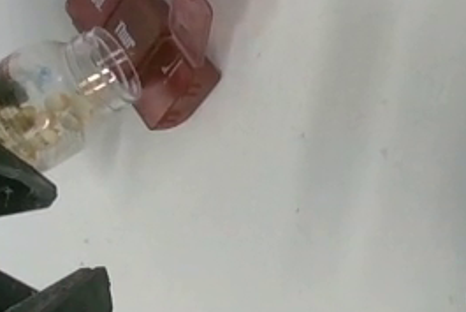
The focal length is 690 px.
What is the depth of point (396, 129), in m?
0.278
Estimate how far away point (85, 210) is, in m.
0.383
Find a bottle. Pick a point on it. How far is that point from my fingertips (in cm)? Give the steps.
Where the fingertips would meet: pixel (289, 276), depth ≈ 14.9 cm
Bottle: pixel (37, 101), depth ≈ 28.2 cm
Ahead = object depth - fingertip depth = 28.2 - 14.9 = 13.3 cm
Right of the fingertips ≈ -10.4 cm
Down from the fingertips ≈ -5.7 cm
Distance = √(ahead² + right² + down²) = √(13.3² + (-10.4)² + (-5.7)²) = 17.8 cm
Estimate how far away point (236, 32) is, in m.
0.315
